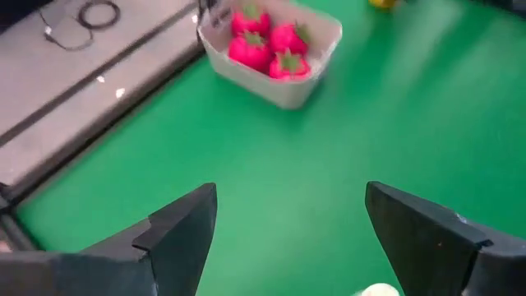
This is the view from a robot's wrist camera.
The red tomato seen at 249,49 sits 412mm from the camera.
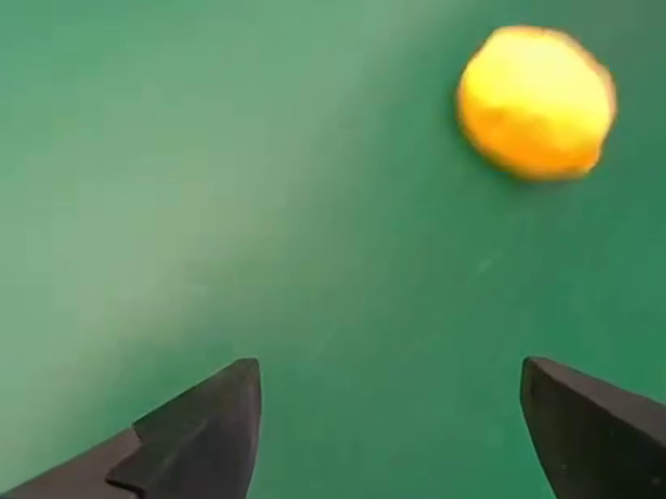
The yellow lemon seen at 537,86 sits 206mm from the camera.
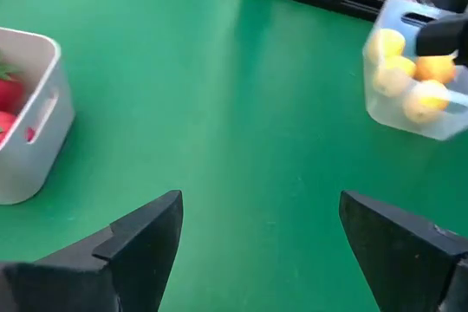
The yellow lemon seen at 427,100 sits 334mm from the camera.
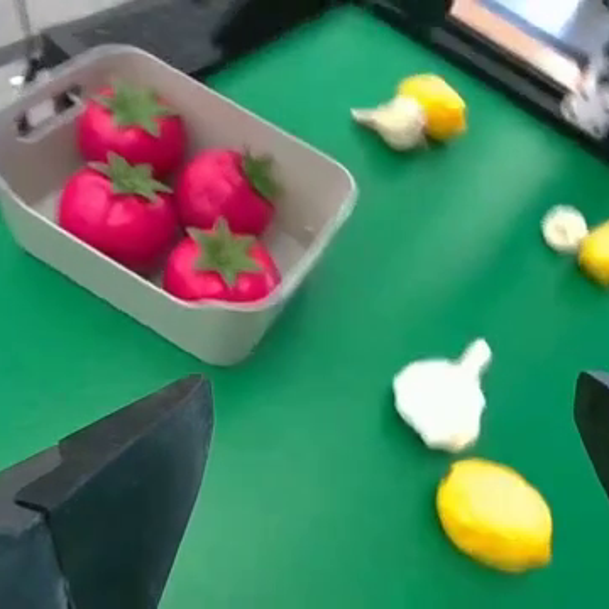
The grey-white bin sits 341mm from the camera.
